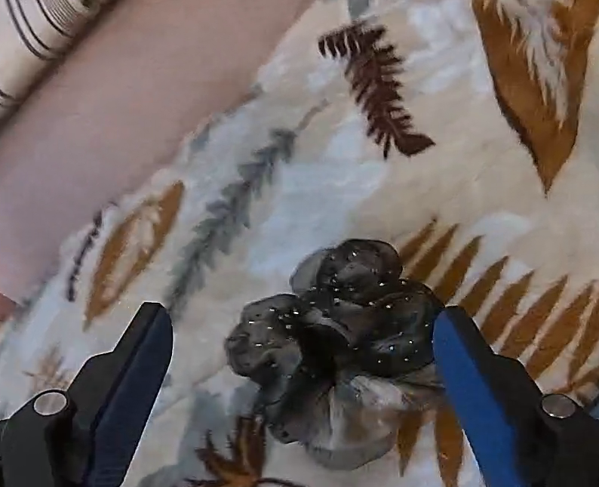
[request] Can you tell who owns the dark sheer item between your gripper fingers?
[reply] No, I can't tell who owns it from this photo.
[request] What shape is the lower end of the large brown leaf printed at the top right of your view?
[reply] A tapering point.
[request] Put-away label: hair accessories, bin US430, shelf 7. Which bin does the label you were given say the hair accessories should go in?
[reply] The label says they should go in bin US430.
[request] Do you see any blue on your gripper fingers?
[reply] Yes, there is blue on the inner sides of my gripper fingers.
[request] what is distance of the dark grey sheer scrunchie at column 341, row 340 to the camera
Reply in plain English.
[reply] It's about 18 cm away.
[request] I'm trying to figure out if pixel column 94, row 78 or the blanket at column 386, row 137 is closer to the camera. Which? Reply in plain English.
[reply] The blanket at column 386, row 137 is nearer.
